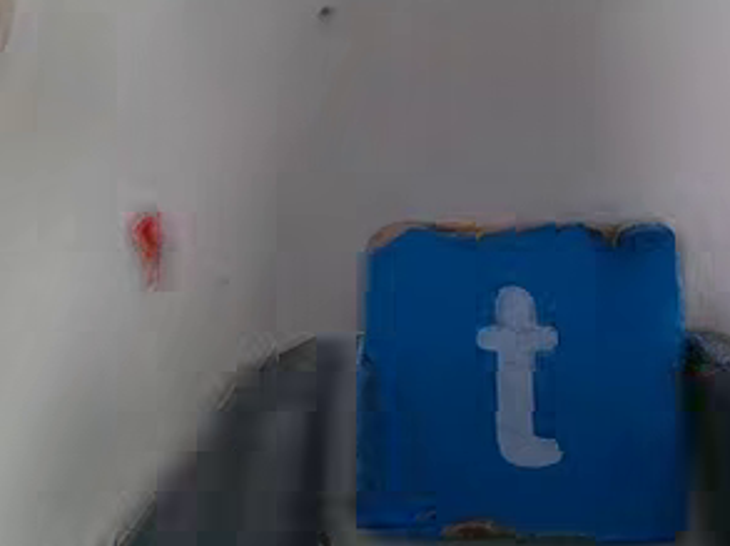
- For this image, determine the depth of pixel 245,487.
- around 0.071 m
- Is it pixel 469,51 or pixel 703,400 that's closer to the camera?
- pixel 703,400
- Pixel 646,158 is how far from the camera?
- around 0.110 m
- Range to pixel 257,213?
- around 0.118 m
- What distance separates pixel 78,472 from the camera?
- around 0.116 m
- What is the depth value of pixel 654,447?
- around 0.091 m
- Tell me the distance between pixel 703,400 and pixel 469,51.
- around 0.050 m
